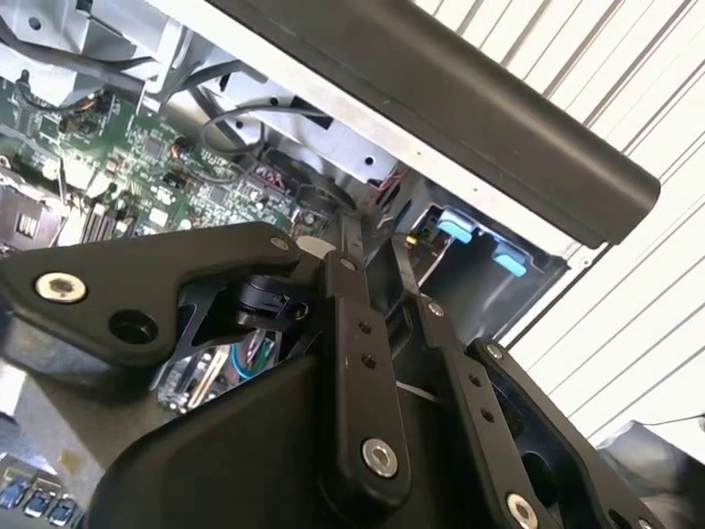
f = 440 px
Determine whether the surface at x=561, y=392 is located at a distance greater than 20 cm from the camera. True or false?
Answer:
true
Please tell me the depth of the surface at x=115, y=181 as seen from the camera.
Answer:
34.6 cm
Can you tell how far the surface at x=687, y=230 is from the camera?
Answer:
35.1 cm
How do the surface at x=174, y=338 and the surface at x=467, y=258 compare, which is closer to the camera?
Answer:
the surface at x=174, y=338
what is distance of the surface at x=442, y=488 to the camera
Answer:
7.4 cm
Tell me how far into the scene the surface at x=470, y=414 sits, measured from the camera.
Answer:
8.3 cm
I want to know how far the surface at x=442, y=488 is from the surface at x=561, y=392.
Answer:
42.2 cm
